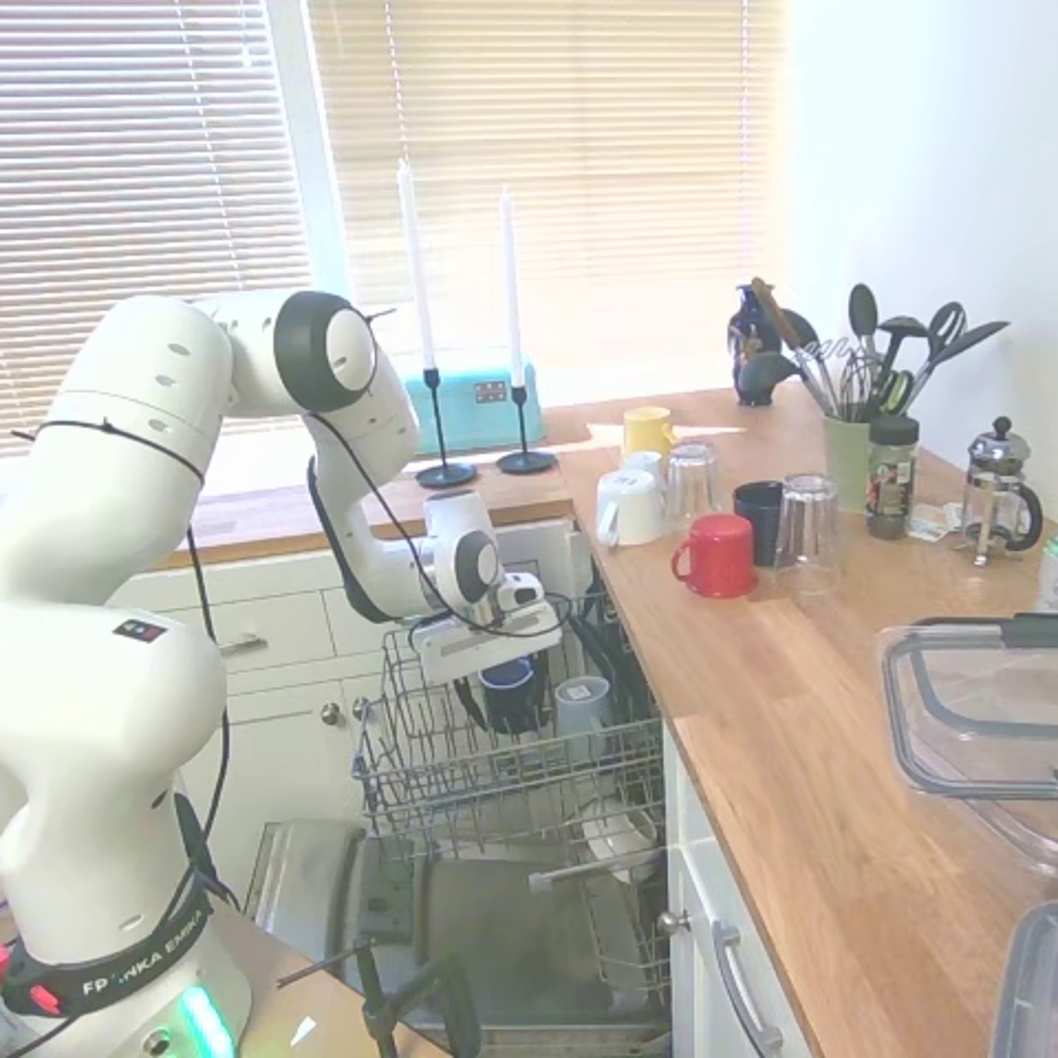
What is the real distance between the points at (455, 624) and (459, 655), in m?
0.04
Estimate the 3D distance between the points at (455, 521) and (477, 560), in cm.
6.7
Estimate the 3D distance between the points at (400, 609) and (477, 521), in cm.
15.2
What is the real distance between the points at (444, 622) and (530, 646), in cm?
12.5
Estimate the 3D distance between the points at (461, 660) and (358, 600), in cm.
19.5
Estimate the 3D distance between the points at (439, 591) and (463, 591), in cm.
2.9
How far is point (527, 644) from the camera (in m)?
1.22
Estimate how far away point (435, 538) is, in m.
1.06
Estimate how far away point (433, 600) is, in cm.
105.4
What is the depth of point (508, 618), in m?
1.20
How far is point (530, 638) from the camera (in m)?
1.22
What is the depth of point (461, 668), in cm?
119.3
